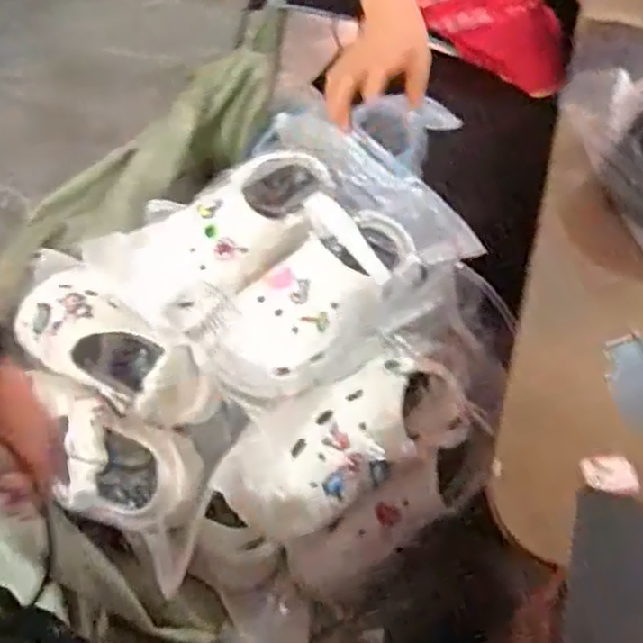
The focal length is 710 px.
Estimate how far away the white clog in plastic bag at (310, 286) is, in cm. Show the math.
Edge pixels: (359, 219), (228, 390)
Real span ≈ 21.6 cm
Span in the image = √((359 - 228)² + (390 - 219)²) = 215 px
Depth = focal length × real span / span in the image = 710 × 21.6 / 215 = 71.3 cm
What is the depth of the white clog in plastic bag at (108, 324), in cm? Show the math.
Edge pixels: (30, 289), (193, 425)
Real span ≈ 23.3 cm
Span in the image = √((193 - 30)² + (425 - 289)²) = 212 px
Depth = focal length × real span / span in the image = 710 × 23.3 / 212 = 78.0 cm
